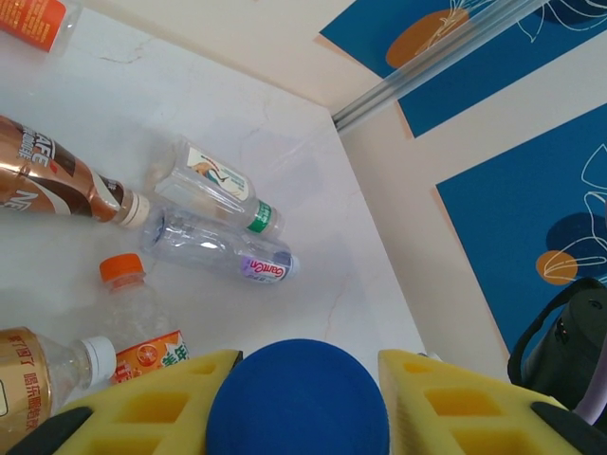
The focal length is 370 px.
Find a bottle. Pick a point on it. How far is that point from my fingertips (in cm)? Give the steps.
Where the fingertips would meet: at (310, 365), depth ≈ 9.4 cm
Bottle: at (180, 237), depth ≈ 33.8 cm
Forward = object depth − fingertip depth = 33.8 − 9.4 = 24.4 cm
Right of the fingertips ≈ -11.3 cm
Down from the fingertips ≈ -2.5 cm
Total distance = √(forward² + right² + down²) = √(24.4² + (-11.3)² + (-2.5)²) = 27.0 cm
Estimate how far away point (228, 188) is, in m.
0.382
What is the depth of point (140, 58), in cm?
44.3
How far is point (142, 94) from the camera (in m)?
0.423
